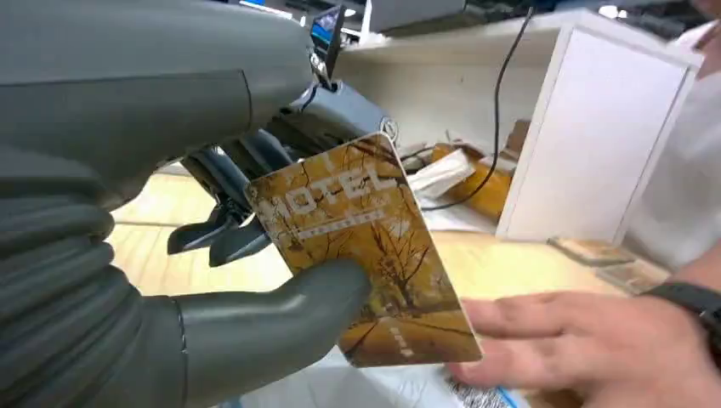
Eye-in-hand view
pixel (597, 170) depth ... 17 in
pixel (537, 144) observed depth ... 15 in
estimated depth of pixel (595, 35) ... 14 in
